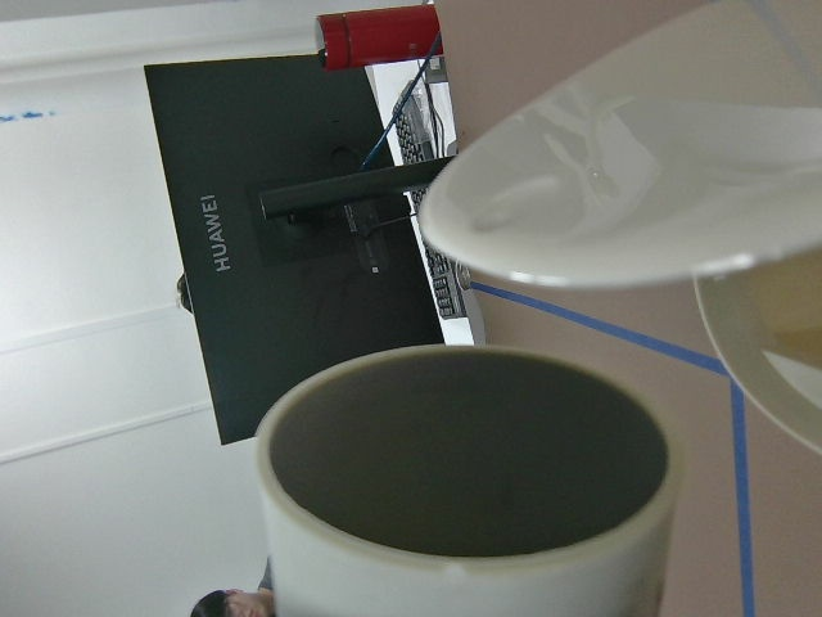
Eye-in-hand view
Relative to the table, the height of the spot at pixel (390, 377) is 0.25 m.
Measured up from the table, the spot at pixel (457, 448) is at 0.23 m.
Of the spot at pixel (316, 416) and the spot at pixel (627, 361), the spot at pixel (316, 416) is higher.
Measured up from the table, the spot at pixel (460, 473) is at 0.23 m.
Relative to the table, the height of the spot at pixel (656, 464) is 0.19 m.
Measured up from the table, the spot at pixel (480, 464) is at 0.23 m.
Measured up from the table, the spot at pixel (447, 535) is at 0.24 m.
